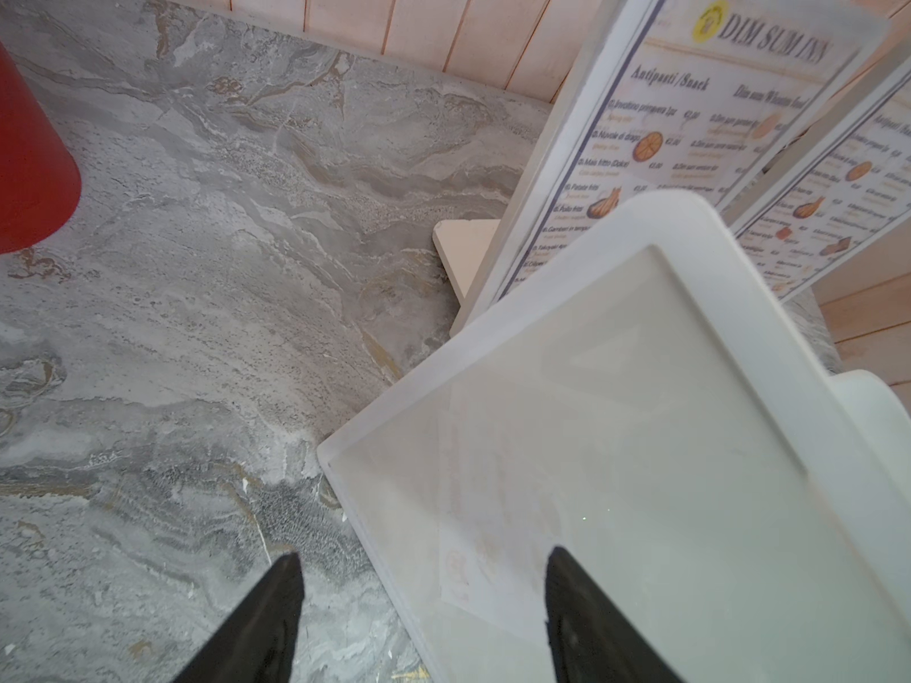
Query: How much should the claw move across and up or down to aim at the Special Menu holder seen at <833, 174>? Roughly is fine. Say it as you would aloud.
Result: Twenty-nine centimetres right, seven centimetres up.
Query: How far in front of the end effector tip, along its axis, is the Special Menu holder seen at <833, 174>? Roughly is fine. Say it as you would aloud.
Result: Twenty-three centimetres.
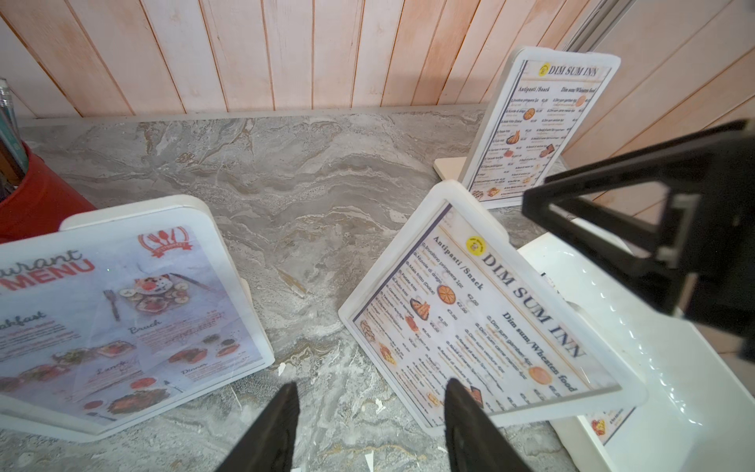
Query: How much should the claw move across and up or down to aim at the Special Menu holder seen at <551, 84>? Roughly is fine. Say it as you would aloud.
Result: Twenty-two centimetres right, ten centimetres up.
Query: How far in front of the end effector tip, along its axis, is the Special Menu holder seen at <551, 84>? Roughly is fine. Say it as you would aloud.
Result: Thirty centimetres.
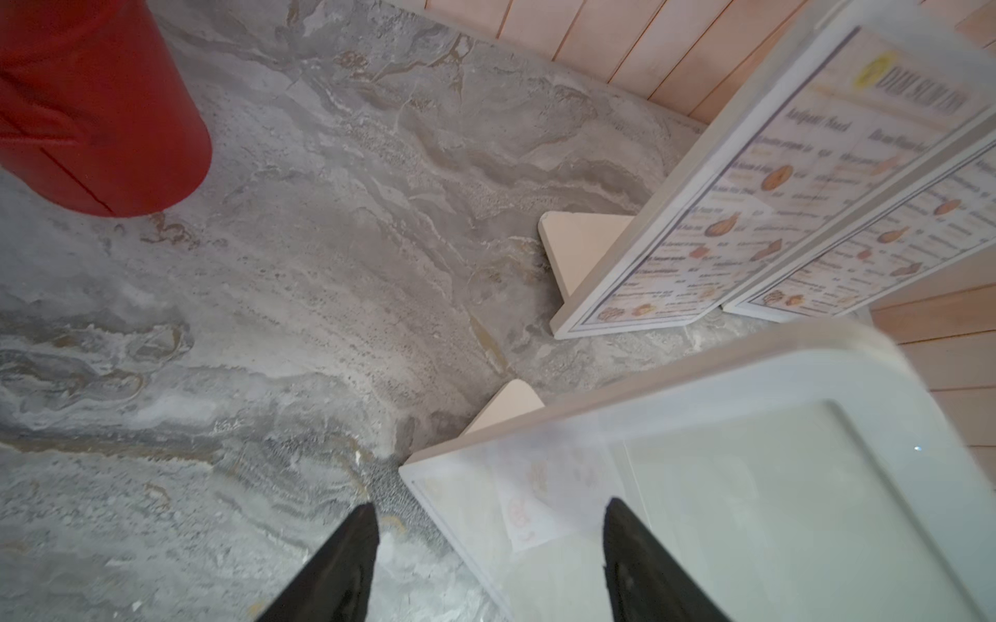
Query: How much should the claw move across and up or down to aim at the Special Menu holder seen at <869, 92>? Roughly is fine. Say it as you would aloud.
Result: Sixteen centimetres right, ten centimetres up.
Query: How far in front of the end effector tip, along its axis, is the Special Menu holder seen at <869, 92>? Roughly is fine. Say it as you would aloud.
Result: Eleven centimetres.
